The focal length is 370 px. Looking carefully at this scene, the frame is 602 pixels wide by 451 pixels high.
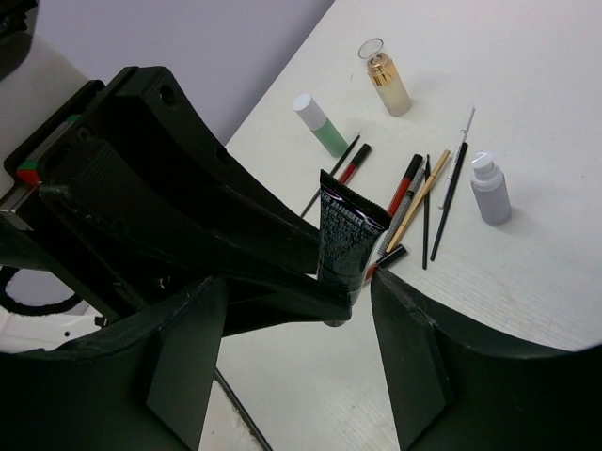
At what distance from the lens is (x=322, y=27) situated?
0.771 metres

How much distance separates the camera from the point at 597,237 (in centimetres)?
35.4

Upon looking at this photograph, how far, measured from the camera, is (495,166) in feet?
1.140

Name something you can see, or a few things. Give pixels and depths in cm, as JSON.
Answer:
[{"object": "green bottle", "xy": [320, 127], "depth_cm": 52.7}]

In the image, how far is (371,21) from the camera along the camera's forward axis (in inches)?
27.25

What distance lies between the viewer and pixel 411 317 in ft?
0.306

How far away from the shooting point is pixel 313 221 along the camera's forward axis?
555 millimetres

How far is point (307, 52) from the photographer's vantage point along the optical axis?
2.495 feet

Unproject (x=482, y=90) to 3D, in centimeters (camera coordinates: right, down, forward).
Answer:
(24.9, -18.1, 49.6)

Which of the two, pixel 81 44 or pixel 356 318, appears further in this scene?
pixel 81 44

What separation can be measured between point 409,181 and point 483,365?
453 mm

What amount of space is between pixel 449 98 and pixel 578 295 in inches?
12.09

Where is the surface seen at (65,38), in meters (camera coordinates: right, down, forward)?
(-0.356, -0.286, 0.561)

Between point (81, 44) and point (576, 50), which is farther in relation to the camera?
point (81, 44)

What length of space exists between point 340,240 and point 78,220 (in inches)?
3.34

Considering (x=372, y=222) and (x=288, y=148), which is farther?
(x=288, y=148)

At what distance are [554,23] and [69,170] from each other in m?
0.606

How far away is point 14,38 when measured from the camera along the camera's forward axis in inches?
4.25
